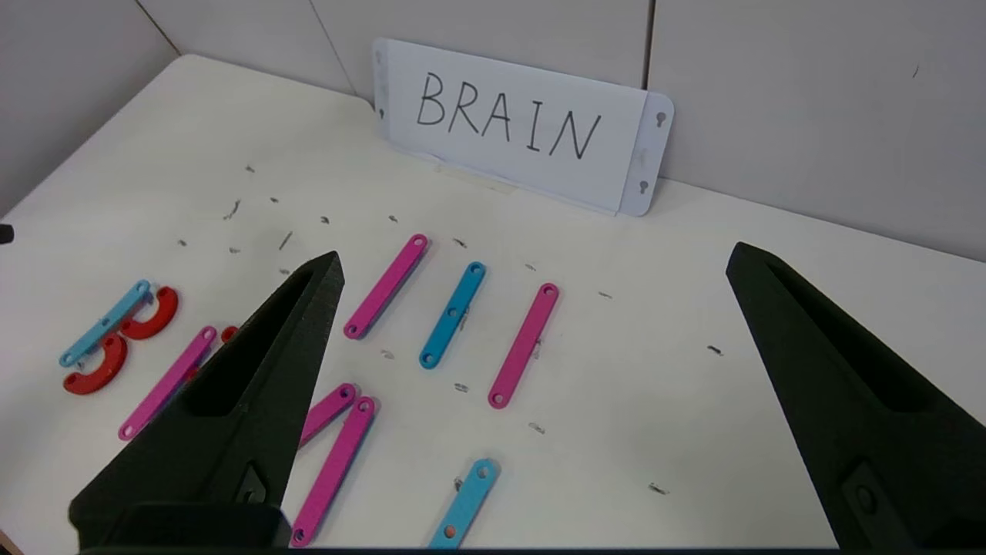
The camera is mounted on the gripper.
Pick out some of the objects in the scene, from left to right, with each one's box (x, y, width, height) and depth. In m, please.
blue plastic strip: [59, 280, 93, 88], 0.559 m
red curved plastic piece: [63, 333, 65, 62], 0.533 m
pink plastic strip: [118, 326, 98, 115], 0.499 m
red curved plastic piece: [120, 287, 59, 53], 0.556 m
pink plastic strip: [291, 396, 85, 151], 0.433 m
pink plastic strip: [299, 383, 58, 66], 0.454 m
pink plastic strip: [344, 234, 84, 105], 0.518 m
white sign board: [373, 39, 300, 176], 0.493 m
blue plastic strip: [419, 261, 67, 108], 0.490 m
blue plastic strip: [428, 459, 72, 90], 0.392 m
pink plastic strip: [488, 283, 71, 126], 0.439 m

